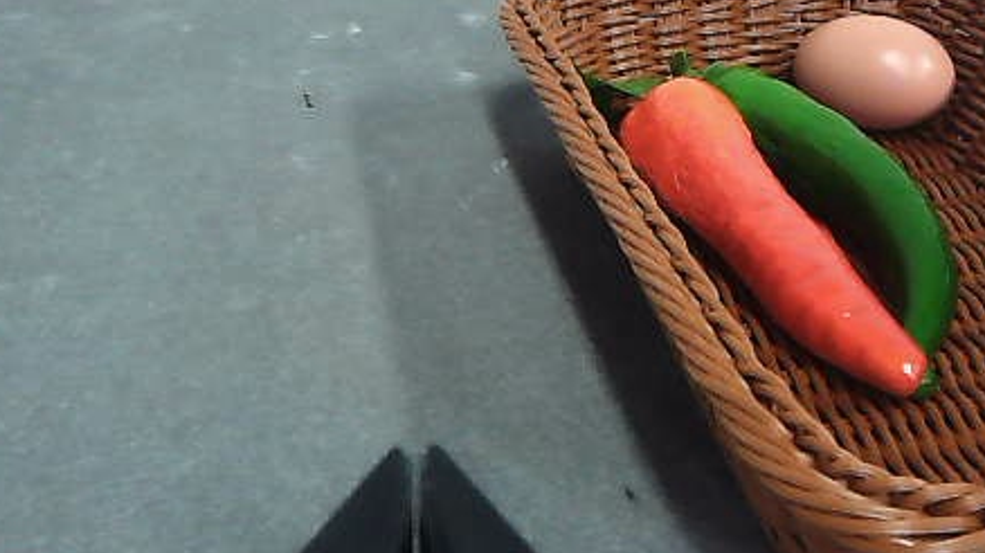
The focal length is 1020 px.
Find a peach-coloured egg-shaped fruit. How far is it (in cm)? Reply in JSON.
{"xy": [873, 68], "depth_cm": 39.3}
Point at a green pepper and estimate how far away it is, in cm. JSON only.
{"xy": [862, 187], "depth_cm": 33.2}
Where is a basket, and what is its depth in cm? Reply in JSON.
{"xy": [693, 342], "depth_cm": 23.2}
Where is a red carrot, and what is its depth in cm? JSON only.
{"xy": [761, 232], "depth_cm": 30.7}
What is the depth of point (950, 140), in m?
0.396
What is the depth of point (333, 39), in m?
0.541
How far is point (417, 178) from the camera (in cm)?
41.7
